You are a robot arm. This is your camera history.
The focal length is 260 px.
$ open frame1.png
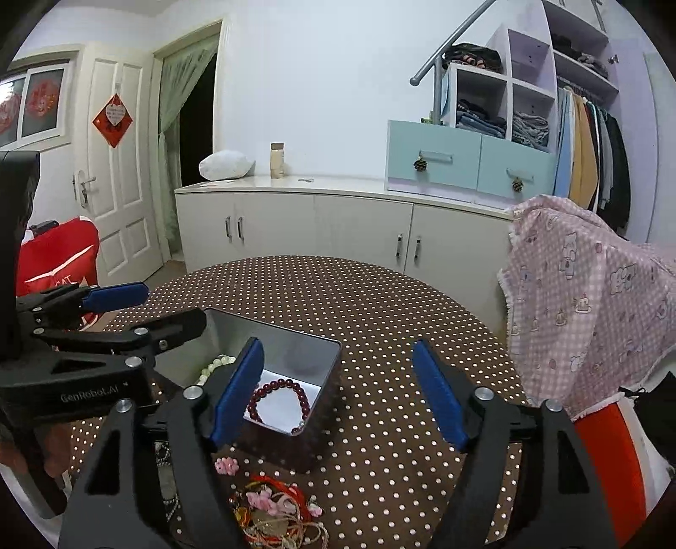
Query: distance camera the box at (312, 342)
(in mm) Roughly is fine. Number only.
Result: 210
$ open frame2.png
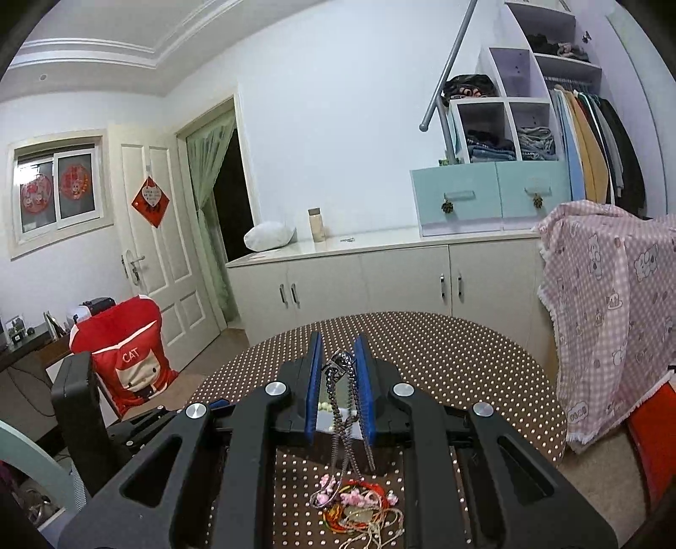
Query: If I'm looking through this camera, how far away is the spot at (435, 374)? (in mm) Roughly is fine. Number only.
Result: 344
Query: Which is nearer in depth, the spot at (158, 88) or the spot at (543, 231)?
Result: spot at (543, 231)
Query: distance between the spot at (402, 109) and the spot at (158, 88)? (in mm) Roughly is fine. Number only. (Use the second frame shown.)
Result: 2403
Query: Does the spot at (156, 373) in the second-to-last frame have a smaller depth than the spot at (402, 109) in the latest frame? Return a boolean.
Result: True
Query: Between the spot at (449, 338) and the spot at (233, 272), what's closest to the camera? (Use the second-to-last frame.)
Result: spot at (449, 338)
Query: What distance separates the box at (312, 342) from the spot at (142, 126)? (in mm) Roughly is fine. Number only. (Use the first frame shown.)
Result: 2291
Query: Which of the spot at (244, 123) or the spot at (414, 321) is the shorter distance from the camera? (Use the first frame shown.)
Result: spot at (414, 321)
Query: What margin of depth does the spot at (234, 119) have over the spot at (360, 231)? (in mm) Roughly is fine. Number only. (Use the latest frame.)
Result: 234
